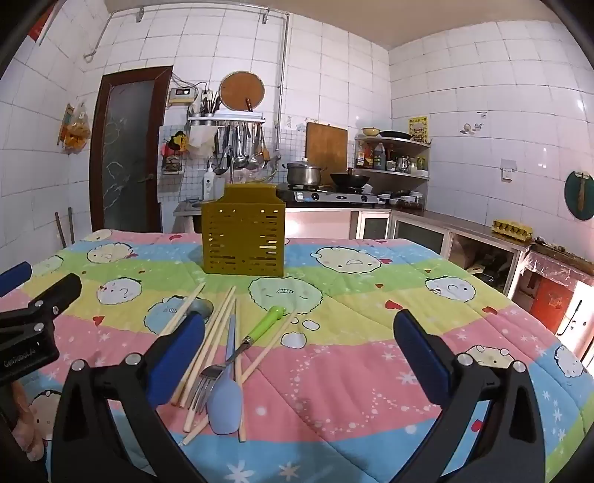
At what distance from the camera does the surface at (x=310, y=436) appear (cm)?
Its depth is about 12.6 cm.

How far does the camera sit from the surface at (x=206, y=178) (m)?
I'd say 1.536 m.

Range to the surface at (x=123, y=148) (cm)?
125.0 cm or so.

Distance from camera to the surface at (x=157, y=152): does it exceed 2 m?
No

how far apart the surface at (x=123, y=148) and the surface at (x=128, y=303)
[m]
1.673 m

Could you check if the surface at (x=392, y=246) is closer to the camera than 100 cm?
Yes

